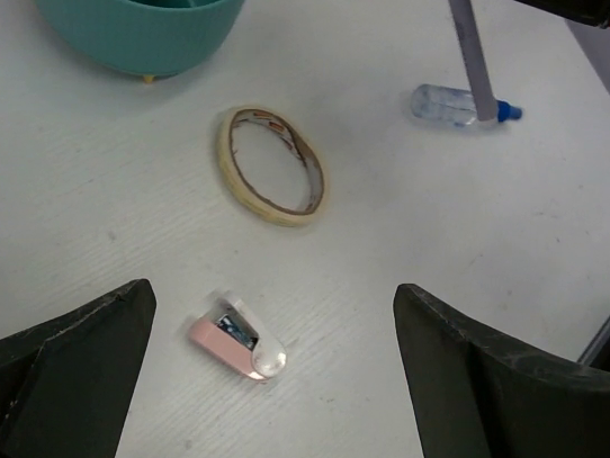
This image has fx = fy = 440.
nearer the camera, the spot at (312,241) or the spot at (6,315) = spot at (6,315)
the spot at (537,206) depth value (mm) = 486
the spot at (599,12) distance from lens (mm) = 210
